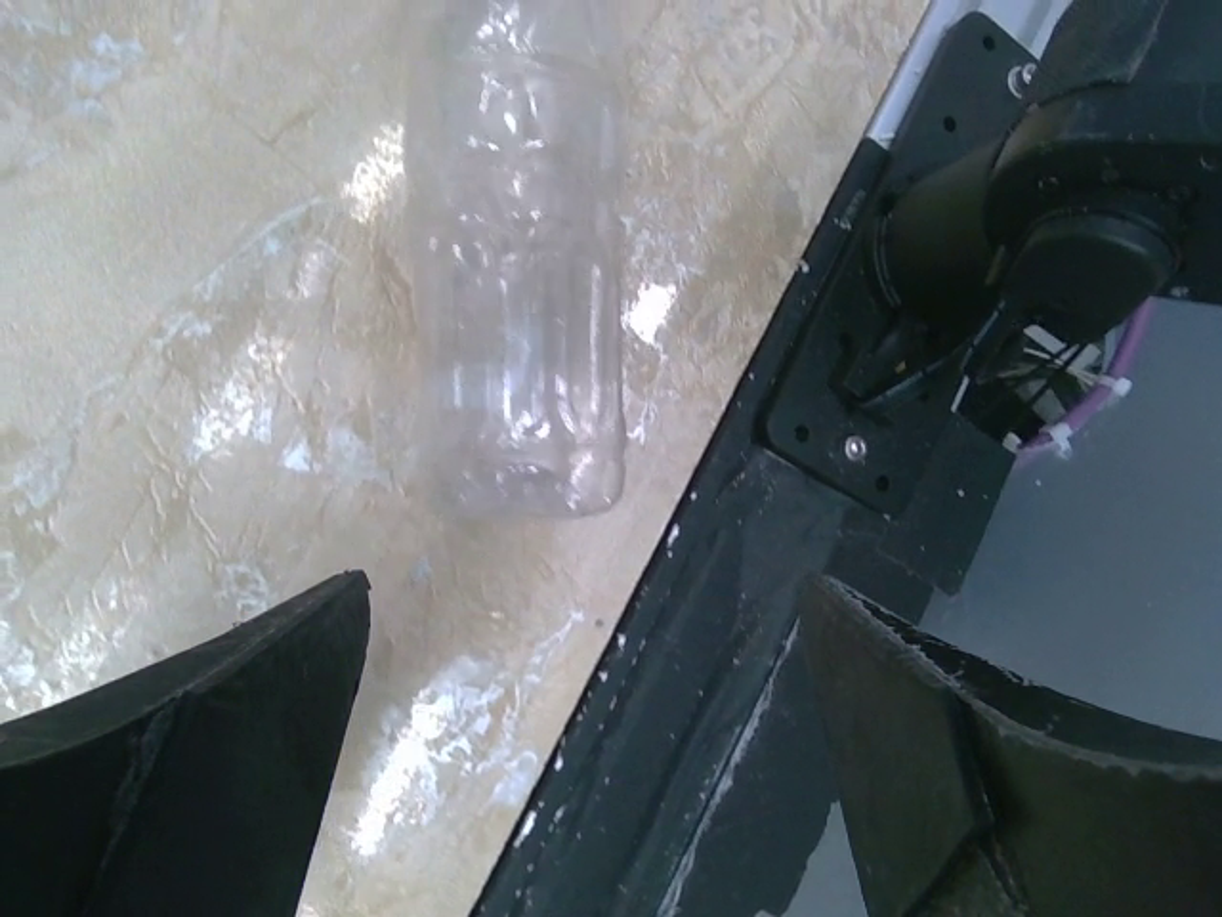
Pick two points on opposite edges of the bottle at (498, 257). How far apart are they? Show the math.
Actual size ≈ 7.2 cm
Edge pixels: (413, 259), (619, 256)
Apparent size = sqrt((619 - 413)^2 + (259 - 256)^2) = 206 px
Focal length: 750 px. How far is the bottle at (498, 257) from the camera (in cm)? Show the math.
Distance = focal length * actual size / apparent size = 750 * 7.2 / 206 = 26.2 cm
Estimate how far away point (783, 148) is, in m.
0.287
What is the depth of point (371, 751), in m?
0.246
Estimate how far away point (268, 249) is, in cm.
23.4
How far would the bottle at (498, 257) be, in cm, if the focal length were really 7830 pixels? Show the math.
Distance = focal length * actual size / apparent size = 7830 * 7.2 / 206 = 273.7 cm
